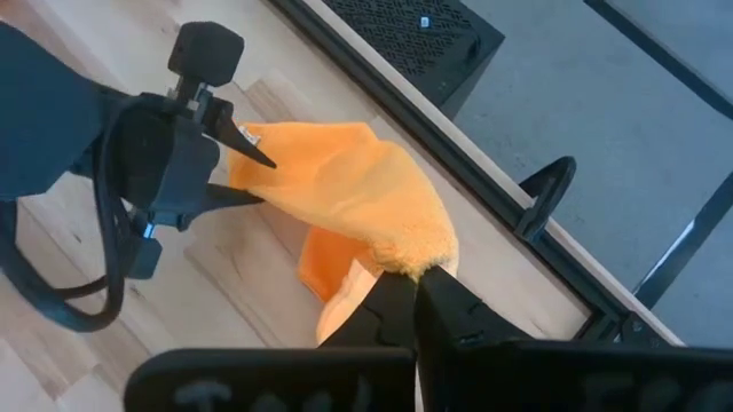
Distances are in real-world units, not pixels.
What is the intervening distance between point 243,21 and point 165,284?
11.58 inches

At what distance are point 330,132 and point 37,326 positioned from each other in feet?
1.031

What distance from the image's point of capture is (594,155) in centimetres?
133.1

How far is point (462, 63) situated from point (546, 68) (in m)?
0.875

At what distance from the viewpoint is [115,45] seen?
397 millimetres

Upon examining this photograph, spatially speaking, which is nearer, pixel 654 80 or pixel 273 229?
pixel 273 229

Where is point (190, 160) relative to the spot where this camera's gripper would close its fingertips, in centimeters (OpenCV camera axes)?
(-11.2, -4.6, 10.4)

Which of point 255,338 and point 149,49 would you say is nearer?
point 255,338

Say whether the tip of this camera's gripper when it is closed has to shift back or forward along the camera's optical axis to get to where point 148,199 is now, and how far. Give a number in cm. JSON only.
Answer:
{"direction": "forward", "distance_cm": 10.1}

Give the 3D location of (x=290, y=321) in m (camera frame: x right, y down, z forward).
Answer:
(-0.072, 0.104, 0.344)

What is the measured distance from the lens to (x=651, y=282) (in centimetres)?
123.3

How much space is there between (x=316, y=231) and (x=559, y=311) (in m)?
0.250

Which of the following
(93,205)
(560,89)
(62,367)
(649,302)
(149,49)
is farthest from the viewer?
(560,89)

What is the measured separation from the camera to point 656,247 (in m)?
1.265

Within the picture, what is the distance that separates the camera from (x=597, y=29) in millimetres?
1481

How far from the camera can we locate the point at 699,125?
4.613 ft

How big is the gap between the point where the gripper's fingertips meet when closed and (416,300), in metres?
0.024

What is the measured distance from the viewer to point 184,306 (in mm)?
339

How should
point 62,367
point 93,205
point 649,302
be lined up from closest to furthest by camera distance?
point 62,367 → point 93,205 → point 649,302

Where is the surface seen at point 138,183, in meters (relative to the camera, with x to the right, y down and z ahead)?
(-0.130, -0.014, 0.209)

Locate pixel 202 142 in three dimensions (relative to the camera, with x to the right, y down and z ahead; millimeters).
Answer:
(-96, -39, 216)

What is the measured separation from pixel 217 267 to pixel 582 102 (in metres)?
1.476

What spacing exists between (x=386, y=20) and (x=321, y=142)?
0.510 metres

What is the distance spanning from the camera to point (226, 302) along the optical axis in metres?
0.343

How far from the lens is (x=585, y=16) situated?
1.491 meters

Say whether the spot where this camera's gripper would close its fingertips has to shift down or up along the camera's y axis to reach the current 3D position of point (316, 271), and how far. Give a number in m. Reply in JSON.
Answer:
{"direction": "down", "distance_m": 0.040}
